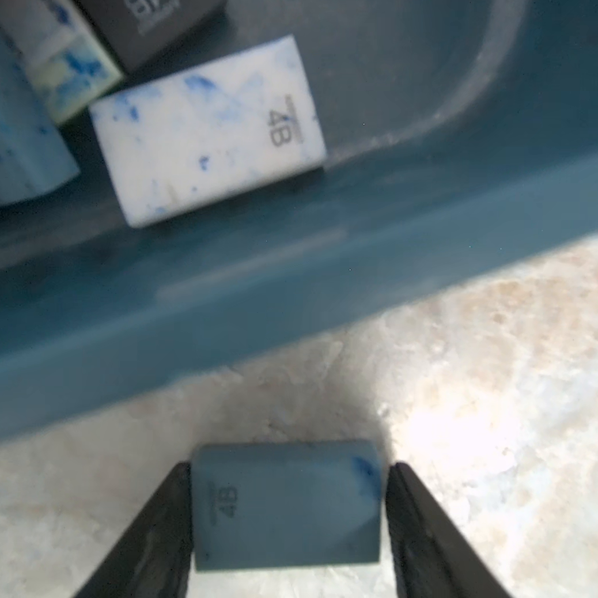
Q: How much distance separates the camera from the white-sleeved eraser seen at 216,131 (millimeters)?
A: It's 79 mm away.
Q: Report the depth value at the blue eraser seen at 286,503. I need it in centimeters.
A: It's roughly 9 cm from the lens.
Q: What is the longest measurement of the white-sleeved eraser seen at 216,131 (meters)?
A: Looks like 0.04 m.
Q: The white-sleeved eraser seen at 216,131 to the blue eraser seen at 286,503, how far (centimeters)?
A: 8 cm or so.
